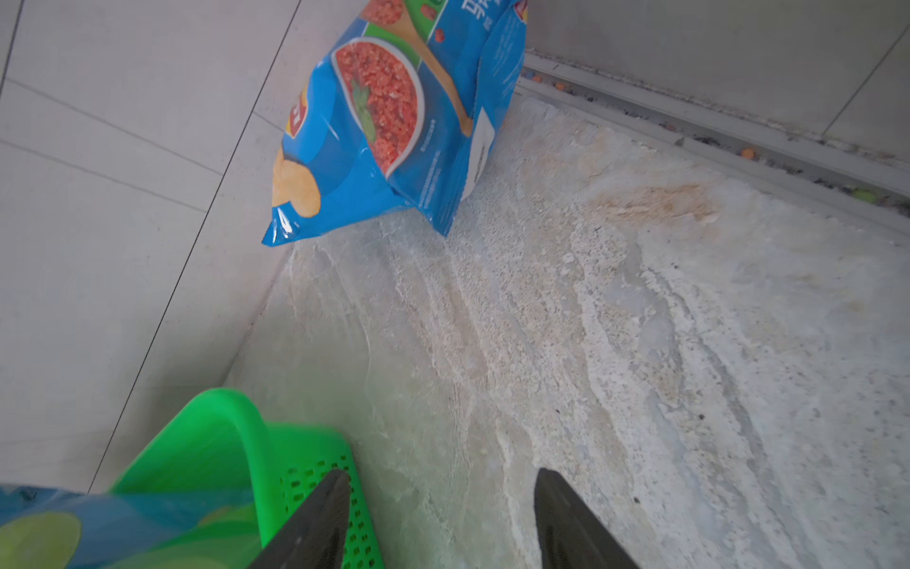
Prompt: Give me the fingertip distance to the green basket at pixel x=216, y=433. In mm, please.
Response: 214

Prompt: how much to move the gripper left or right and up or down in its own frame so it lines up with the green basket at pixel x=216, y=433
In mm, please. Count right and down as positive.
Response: [-164, 95]

